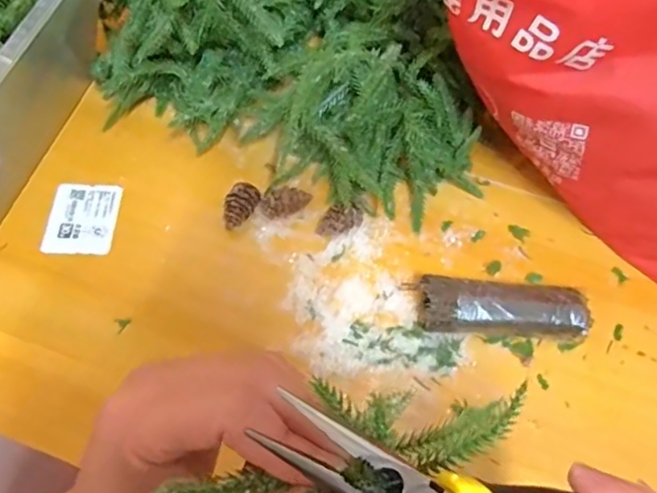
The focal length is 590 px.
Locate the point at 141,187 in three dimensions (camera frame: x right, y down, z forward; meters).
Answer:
(-0.147, -0.046, 0.463)

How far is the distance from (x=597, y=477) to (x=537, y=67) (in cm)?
23.4

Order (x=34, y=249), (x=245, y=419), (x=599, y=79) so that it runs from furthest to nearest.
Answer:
(x=34, y=249)
(x=599, y=79)
(x=245, y=419)

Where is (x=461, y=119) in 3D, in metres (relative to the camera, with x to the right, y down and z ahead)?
(0.102, -0.098, 0.456)

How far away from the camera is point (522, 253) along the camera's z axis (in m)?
0.44

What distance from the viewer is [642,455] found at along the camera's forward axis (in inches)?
15.10

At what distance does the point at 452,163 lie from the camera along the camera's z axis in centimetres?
44.6

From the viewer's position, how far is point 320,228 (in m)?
0.44

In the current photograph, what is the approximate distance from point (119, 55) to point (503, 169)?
314 millimetres

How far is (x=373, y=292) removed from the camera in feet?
1.38

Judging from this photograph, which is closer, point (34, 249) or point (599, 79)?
point (599, 79)

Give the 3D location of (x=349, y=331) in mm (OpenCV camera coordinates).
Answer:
(14, 57, 401)

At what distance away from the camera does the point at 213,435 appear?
172mm

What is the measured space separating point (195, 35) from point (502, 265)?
0.28 meters

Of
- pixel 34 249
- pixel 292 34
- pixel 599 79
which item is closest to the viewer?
pixel 599 79

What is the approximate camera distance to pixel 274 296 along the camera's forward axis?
416mm

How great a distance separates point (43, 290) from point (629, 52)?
0.40m

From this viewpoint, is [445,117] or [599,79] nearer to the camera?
[599,79]

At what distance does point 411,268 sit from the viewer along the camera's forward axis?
0.43 meters

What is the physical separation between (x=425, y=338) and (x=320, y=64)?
0.20 metres

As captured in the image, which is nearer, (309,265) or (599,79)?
(599,79)

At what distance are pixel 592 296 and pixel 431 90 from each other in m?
0.19

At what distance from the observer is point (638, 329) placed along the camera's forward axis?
0.42 m
